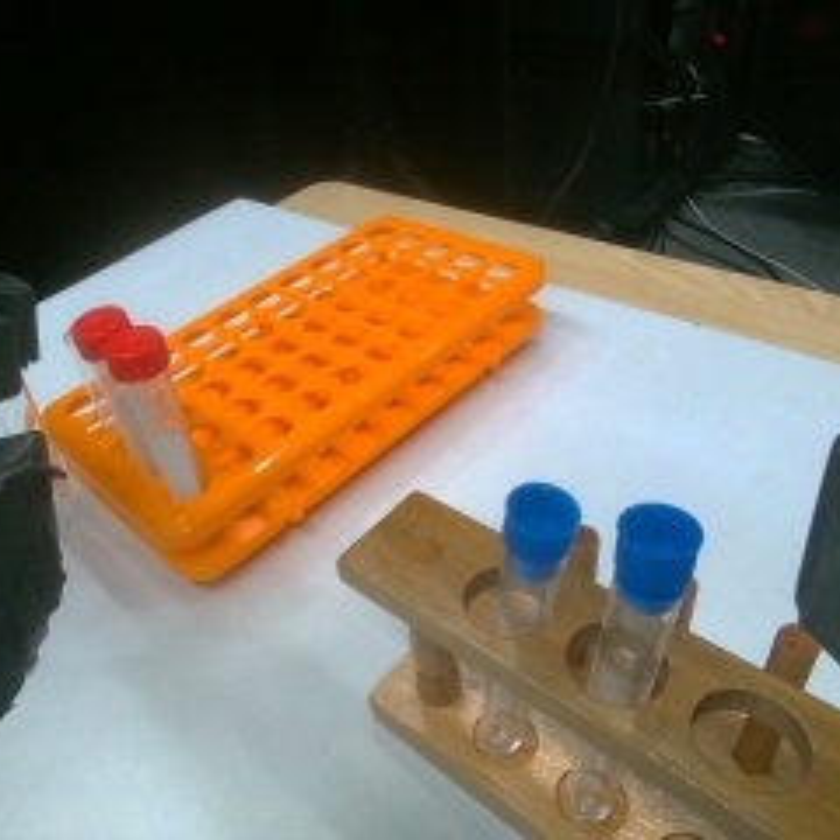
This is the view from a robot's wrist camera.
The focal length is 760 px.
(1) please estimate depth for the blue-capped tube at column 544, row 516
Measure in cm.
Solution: about 16.5 cm
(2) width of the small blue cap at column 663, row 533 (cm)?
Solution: about 1.4 cm
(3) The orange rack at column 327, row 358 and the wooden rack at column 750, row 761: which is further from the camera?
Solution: the orange rack
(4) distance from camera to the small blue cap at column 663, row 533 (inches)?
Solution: about 6.0 in
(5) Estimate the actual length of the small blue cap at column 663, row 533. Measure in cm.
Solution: about 2.1 cm
